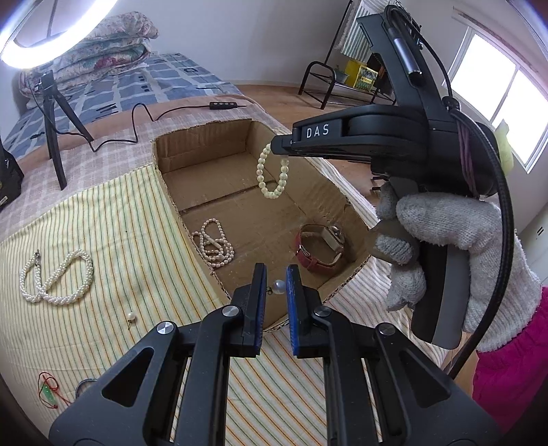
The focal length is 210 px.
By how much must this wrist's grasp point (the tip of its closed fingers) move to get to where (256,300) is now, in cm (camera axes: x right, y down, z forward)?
(-0.8, 0.1, -4.5)

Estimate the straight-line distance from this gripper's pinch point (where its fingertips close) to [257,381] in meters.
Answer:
0.119

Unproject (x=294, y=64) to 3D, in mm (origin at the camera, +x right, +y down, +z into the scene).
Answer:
(184, -1453, 1640)

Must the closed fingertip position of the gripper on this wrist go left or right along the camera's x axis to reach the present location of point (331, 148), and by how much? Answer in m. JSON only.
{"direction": "right", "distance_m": 0.030}

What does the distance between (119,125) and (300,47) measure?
6.229 feet

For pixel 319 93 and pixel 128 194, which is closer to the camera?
pixel 128 194

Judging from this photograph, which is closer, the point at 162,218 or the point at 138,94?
the point at 162,218

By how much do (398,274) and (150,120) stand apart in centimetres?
48.2

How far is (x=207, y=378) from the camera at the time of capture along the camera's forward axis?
4.3 cm

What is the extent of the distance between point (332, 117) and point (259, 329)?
10.1cm

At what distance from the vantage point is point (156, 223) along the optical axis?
22.3 cm

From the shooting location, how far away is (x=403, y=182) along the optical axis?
107mm

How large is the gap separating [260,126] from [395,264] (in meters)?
0.275

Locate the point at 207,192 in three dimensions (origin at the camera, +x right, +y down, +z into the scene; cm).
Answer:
(-8.8, -3.2, 26.5)

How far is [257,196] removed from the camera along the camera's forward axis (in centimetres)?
28.6

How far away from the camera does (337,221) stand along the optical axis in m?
0.257

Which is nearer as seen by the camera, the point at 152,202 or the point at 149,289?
the point at 149,289

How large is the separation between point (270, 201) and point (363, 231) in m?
0.129

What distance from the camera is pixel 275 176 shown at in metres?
0.314

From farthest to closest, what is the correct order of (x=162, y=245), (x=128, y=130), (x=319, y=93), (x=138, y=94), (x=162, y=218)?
(x=319, y=93), (x=138, y=94), (x=128, y=130), (x=162, y=218), (x=162, y=245)

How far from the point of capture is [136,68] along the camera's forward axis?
2.168ft

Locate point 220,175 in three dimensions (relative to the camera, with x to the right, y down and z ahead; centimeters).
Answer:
(-7.7, -5.8, 28.9)

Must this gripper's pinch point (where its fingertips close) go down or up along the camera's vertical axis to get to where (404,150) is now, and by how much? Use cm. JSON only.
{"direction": "up", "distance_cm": 6.2}

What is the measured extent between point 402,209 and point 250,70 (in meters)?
1.895

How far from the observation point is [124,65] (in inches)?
23.56

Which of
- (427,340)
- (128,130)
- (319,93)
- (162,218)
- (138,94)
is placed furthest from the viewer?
(319,93)

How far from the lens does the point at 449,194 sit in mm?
76
